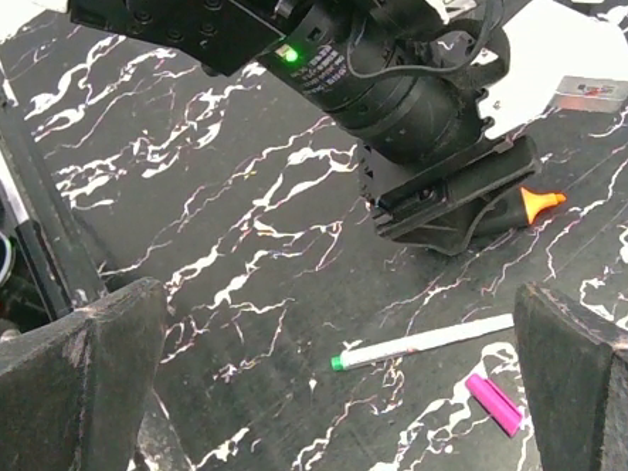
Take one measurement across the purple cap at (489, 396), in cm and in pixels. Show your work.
True span ≈ 4.1 cm
Opposite edges: (471, 375), (518, 428)
Span in pixels = √((518 - 471)² + (428 - 375)²) = 71 px
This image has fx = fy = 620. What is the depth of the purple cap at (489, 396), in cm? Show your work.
Depth = focal length × true span / span in pixels = 620 × 4.1 / 71 = 35.8 cm
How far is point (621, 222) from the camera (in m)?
0.407
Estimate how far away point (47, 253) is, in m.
0.506
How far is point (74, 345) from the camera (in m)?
0.102
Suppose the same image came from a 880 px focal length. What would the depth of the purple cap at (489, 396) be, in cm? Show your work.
Depth = focal length × true span / span in pixels = 880 × 4.1 / 71 = 50.8 cm
